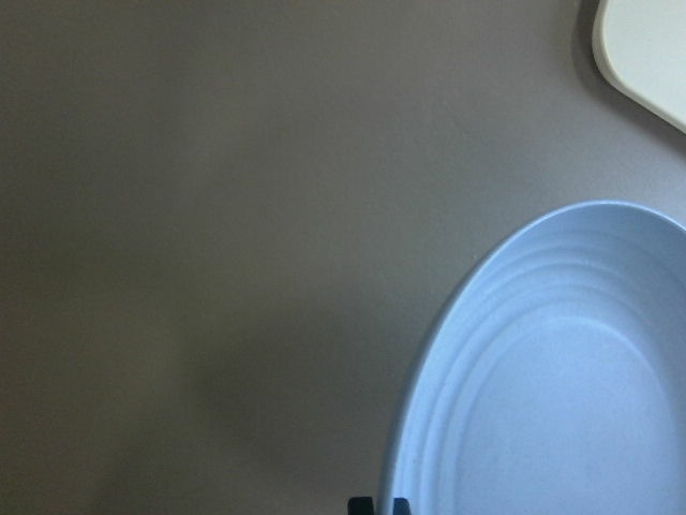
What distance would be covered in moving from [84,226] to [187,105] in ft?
0.235

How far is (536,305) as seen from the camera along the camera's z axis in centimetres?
20.0

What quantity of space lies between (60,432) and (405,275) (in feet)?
0.588

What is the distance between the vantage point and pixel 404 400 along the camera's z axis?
161mm

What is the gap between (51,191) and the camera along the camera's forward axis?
212 mm

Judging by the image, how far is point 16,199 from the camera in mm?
207

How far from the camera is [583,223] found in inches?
7.61

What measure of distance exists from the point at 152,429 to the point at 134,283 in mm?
67

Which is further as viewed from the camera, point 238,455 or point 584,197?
point 584,197

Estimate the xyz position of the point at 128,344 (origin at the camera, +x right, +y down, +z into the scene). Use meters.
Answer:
(-0.096, 0.038, 0.222)

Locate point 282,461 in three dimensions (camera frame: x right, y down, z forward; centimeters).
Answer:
(-3.0, 10.1, 24.8)

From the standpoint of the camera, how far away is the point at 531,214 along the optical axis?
0.303 metres

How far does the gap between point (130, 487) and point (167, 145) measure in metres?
0.156

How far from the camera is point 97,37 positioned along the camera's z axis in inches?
8.58

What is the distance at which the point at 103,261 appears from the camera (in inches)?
8.62

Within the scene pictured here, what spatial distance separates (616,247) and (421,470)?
0.119 m

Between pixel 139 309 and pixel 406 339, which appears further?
pixel 406 339

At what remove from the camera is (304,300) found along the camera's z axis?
0.252m

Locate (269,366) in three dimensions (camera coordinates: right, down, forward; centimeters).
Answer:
(-3.6, 5.3, 24.6)

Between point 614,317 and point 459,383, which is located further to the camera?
point 614,317

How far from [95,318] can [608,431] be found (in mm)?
226

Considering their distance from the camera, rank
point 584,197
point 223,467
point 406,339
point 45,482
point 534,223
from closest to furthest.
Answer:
point 534,223
point 45,482
point 223,467
point 406,339
point 584,197

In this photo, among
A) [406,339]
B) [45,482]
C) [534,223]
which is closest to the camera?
[534,223]
